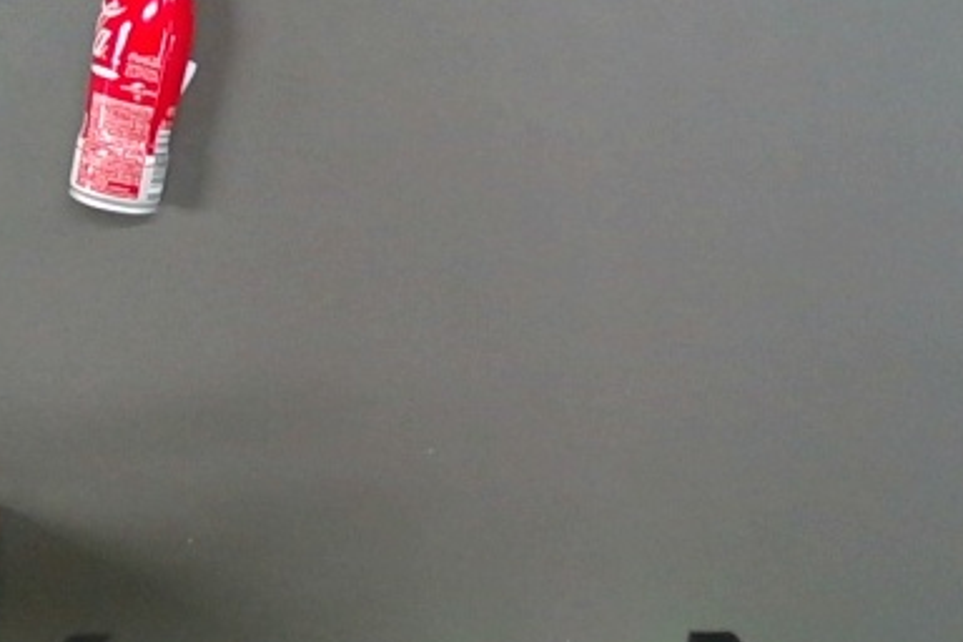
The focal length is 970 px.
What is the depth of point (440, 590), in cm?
71.3
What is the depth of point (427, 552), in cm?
70.3
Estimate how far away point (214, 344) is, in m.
0.652
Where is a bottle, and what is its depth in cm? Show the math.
Location: (144, 66)
Opposite edges: (93, 37), (189, 53)
Size in pixels = sqrt((189 - 93)^2 + (53 - 37)^2) = 97 px
True size ≈ 5.5 cm
Distance from the camera = focal length * true size / size in pixels = 970 * 5.5 / 97 = 55.0 cm
